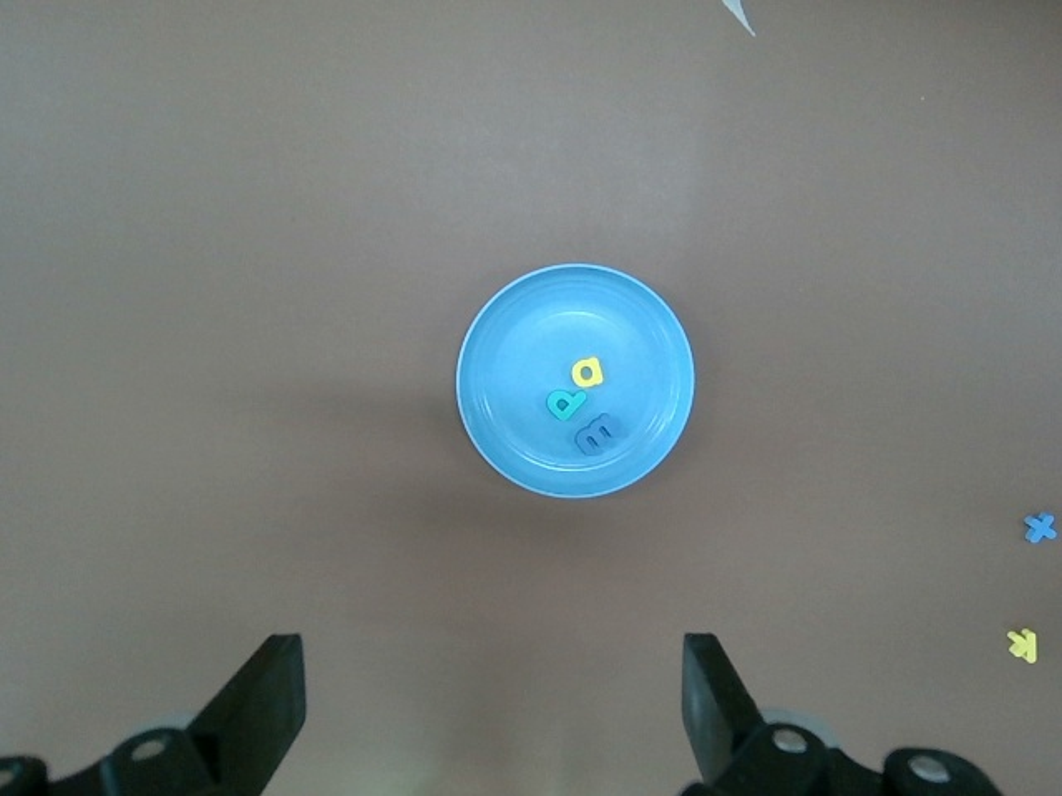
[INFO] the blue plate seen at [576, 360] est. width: 20 cm
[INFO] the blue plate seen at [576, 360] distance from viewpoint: 55 cm
